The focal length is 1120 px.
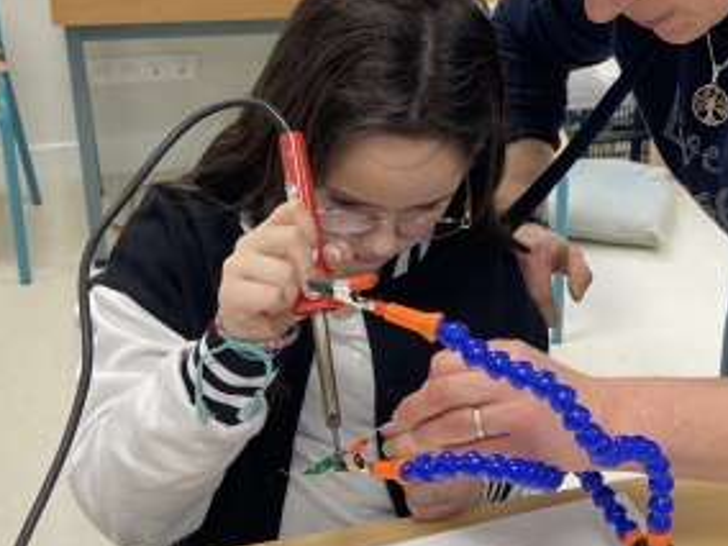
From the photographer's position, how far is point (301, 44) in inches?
40.8

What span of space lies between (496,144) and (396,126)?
0.16 m

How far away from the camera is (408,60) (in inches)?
39.6

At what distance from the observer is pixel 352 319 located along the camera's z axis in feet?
3.65

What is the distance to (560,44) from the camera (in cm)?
129

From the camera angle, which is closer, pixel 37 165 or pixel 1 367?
pixel 1 367

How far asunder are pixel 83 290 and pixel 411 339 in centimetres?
35

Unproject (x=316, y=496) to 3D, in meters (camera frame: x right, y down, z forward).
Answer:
(-0.05, 0.22, 1.12)

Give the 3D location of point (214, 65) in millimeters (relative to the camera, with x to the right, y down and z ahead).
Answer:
(-455, -636, 3466)

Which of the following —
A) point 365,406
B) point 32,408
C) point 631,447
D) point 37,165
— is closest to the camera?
point 631,447

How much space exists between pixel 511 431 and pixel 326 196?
30 centimetres

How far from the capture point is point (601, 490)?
911 mm

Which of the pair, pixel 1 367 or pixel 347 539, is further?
pixel 1 367

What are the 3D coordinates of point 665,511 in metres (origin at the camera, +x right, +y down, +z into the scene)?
(0.22, 0.17, 0.80)

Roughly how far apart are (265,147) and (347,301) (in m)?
0.32

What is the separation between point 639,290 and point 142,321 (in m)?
2.08

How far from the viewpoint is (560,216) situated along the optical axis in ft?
8.78

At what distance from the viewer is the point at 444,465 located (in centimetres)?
85

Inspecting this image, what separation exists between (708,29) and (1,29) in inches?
106

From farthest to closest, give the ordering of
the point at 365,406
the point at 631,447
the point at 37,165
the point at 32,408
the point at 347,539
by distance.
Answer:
1. the point at 37,165
2. the point at 32,408
3. the point at 365,406
4. the point at 347,539
5. the point at 631,447

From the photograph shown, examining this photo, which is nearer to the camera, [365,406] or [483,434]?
[483,434]

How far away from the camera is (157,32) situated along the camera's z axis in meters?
2.74

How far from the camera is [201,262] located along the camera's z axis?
107cm
